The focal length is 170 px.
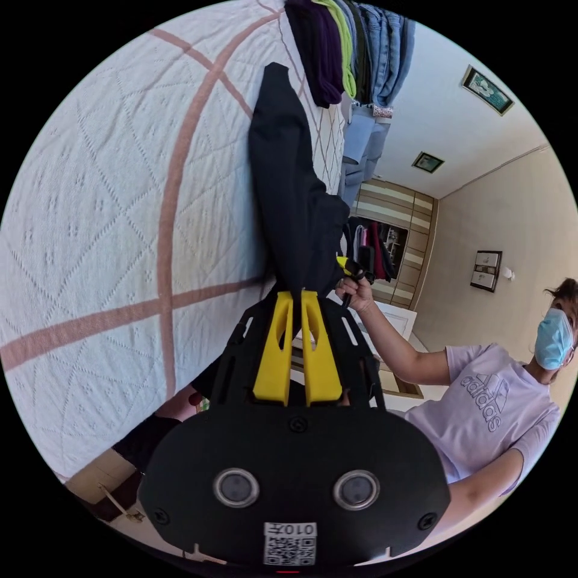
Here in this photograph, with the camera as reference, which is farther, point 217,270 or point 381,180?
point 381,180

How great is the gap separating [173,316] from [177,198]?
0.278ft

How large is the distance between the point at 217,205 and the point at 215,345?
0.152m

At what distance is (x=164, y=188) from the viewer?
0.233ft

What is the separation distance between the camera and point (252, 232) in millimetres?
187

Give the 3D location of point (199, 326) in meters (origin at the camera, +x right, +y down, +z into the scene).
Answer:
(-0.088, 0.031, 0.145)

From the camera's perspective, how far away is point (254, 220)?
0.183 metres

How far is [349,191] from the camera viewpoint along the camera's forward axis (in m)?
2.883

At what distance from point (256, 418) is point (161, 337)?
0.100 m

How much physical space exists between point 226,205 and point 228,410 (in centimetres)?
15.2

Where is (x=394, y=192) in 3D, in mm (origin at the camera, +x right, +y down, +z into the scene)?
(2406, -2374, 3060)

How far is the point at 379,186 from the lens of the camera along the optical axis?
314.0 cm

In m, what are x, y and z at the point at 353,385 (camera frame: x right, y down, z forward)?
(0.026, 0.039, 0.063)

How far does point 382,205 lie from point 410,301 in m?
2.289

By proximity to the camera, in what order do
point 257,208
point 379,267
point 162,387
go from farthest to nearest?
point 379,267 > point 257,208 > point 162,387

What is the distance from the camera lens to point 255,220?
0.184m

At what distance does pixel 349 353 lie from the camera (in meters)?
0.077

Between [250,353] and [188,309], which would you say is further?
[188,309]

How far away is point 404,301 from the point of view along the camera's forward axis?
3.355 meters

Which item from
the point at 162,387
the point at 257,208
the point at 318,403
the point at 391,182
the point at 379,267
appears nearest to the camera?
the point at 318,403

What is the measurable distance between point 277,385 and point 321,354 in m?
0.026

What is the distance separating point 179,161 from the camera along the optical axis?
0.236ft
